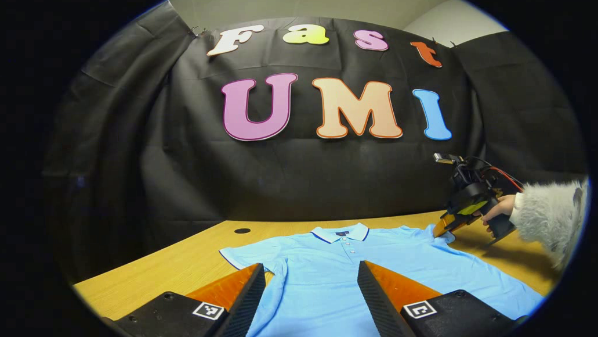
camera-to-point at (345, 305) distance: 16.0cm
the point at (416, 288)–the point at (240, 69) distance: 92.0cm
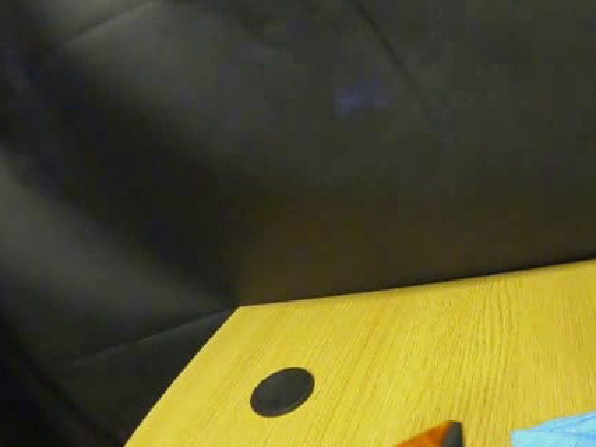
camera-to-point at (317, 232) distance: 35.7cm
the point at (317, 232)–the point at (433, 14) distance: 20.0cm
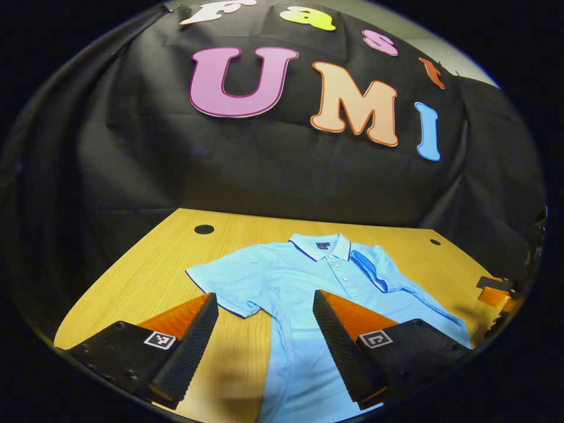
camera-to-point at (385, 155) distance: 55.2cm
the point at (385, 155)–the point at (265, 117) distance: 41.7cm
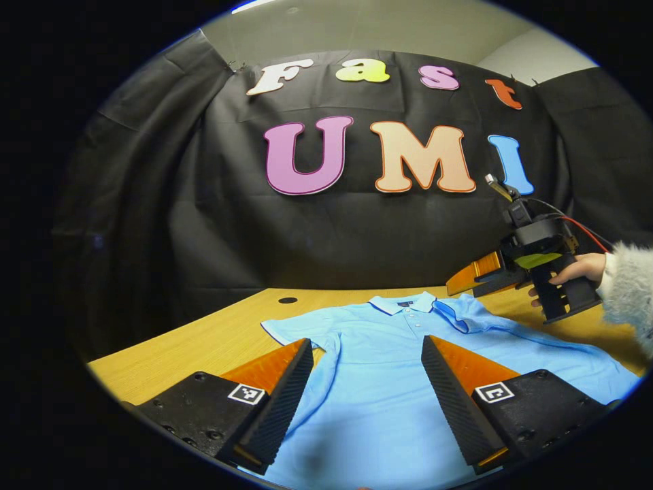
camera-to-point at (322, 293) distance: 62.8cm
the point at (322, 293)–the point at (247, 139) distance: 68.2cm
